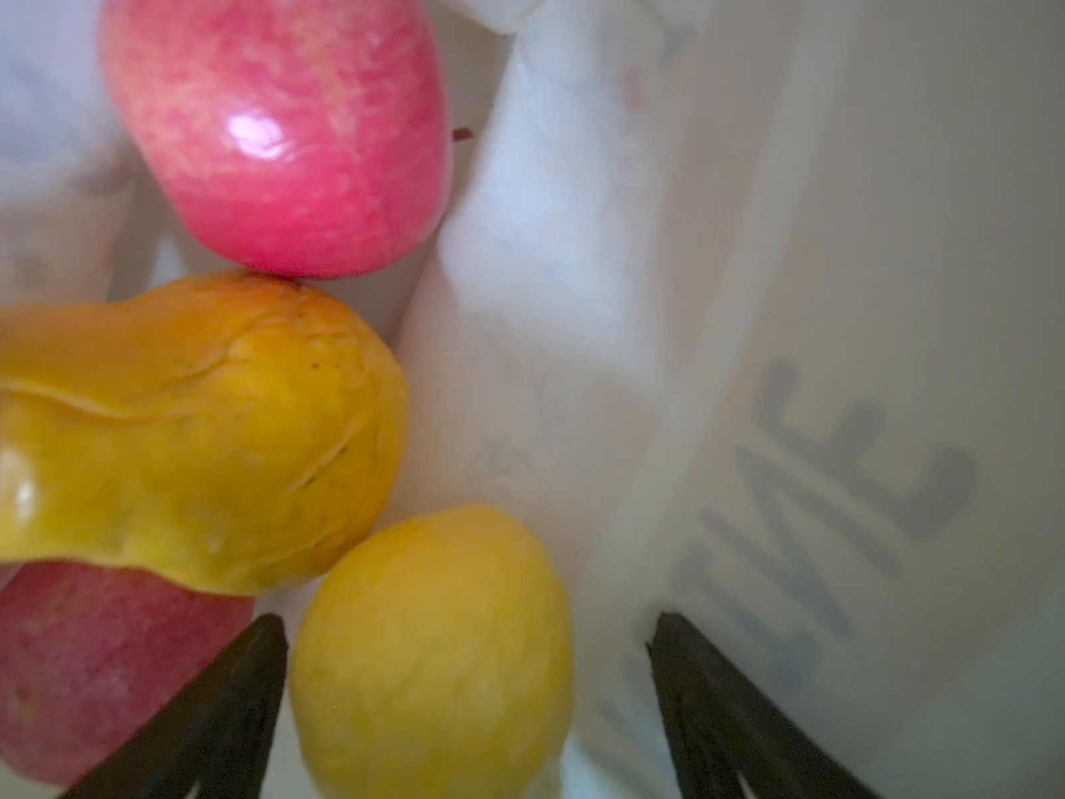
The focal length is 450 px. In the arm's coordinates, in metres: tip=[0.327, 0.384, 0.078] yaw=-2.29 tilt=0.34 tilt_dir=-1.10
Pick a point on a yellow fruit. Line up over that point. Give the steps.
Yellow fruit: pixel (469, 664)
Spot straight below the gripper: (463, 641)
Gap right in the picture: about -0.002 m
Gap up in the picture: about 0.006 m (measured parallel to the ground, though from here the point appears below the landing spot)
Picture right, in the arm's axes = (cos(yaw), sin(yaw)) = (cos(-2.29), sin(-2.29)) = (-0.659, -0.752)
Picture up, in the arm's axes = (-sin(yaw), cos(yaw)) = (0.752, -0.659)
Move = gap right * picture right + gap up * picture up = -0.002 * (-0.659, -0.752) + 0.006 * (0.752, -0.659) = (0.006, -0.002) m
Target = tip + move = (0.327, 0.384) + (0.006, -0.002) = (0.333, 0.382) m
Distance to move = sqrt(0.006^2 + (-0.002)^2) = 0.006 m
Lined up before moving (within 0.02 m)? 0.006 < 0.02, so yes
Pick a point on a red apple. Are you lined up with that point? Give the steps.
Red apple: pixel (283, 104)
Spot straight below the gripper: (463, 641)
Gap right in the picture: about -0.030 m
Gap up in the picture: about 0.093 m
Picture right, in the arm's axes = (cos(yaw), sin(yaw)) = (cos(-2.29), sin(-2.29)) = (-0.659, -0.752)
Picture up, in the arm's axes = (-sin(yaw), cos(yaw)) = (0.752, -0.659)
Move = gap right * picture right + gap up * picture up = -0.030 * (-0.659, -0.752) + 0.093 * (0.752, -0.659) = (0.090, -0.039) m
Target = tip + move = (0.327, 0.384) + (0.090, -0.039) = (0.417, 0.345) m
Distance to move = sqrt(0.090^2 + (-0.039)^2) = 0.098 m
Lined up (within 0.02 m)? 0.098 >= 0.02, so no
